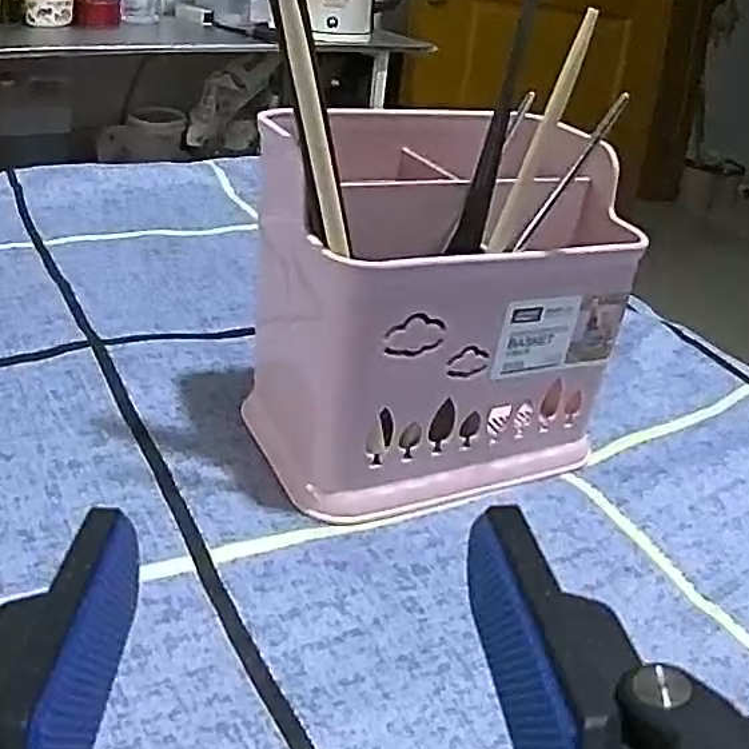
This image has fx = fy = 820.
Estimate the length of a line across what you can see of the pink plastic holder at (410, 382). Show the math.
Real span: about 15.2 cm
Edge pixels: (257, 309), (618, 329)
Apparent span = sqrt((618 - 257)^2 + (329 - 309)^2) = 362 px
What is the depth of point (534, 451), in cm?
34.8
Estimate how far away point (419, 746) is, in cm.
21.7
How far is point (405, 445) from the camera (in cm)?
31.9
